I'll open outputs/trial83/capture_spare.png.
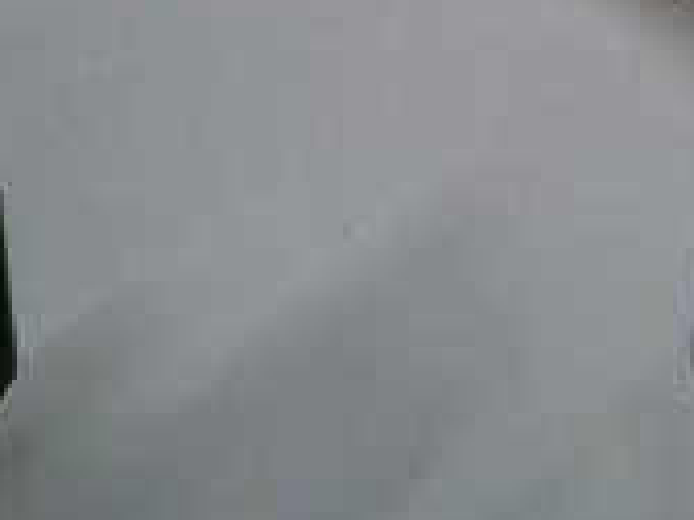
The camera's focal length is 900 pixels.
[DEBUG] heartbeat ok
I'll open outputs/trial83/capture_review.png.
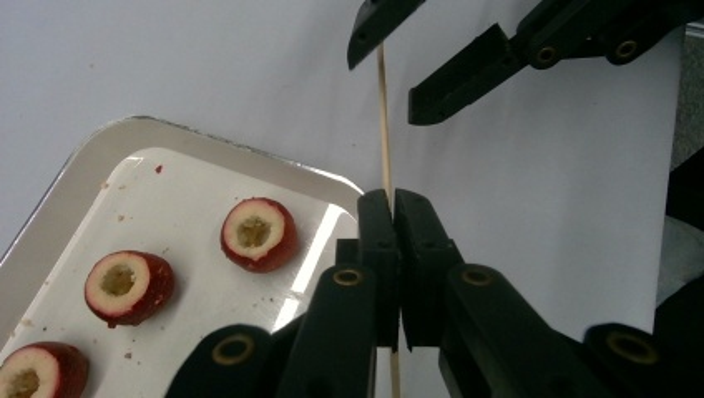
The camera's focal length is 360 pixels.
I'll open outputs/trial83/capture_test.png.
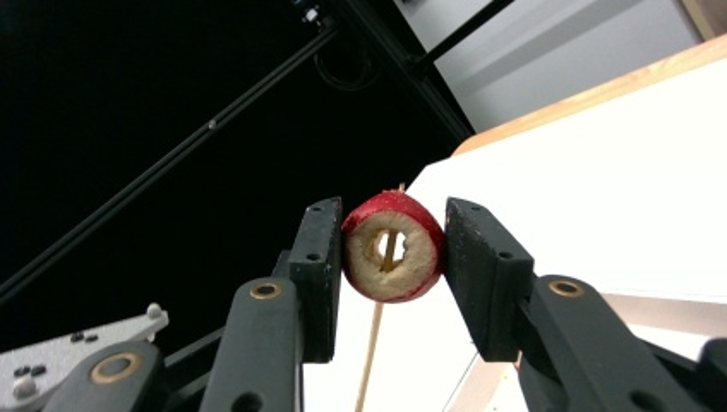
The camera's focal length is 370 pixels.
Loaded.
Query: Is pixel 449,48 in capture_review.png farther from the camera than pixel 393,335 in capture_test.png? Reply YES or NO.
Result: NO.
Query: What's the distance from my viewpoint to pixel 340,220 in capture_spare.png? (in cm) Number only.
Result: 13.6
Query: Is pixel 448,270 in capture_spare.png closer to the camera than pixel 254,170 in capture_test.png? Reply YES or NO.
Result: YES.
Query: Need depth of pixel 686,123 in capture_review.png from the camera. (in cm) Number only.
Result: 67.5
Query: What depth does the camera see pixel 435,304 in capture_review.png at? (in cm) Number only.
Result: 7.3
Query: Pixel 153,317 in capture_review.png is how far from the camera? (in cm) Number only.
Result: 15.4
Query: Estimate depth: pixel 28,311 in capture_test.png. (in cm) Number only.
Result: 94.2
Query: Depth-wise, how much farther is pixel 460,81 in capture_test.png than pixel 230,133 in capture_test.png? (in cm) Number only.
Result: 45.1
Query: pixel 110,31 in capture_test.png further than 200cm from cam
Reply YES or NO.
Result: NO.
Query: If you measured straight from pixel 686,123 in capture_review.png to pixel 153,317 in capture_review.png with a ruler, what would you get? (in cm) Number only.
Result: 91.0
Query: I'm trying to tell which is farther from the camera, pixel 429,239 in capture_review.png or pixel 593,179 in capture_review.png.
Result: pixel 593,179 in capture_review.png
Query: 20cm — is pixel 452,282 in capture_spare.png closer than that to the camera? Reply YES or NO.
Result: YES.
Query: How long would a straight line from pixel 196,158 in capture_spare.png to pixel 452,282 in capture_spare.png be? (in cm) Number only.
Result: 4.3
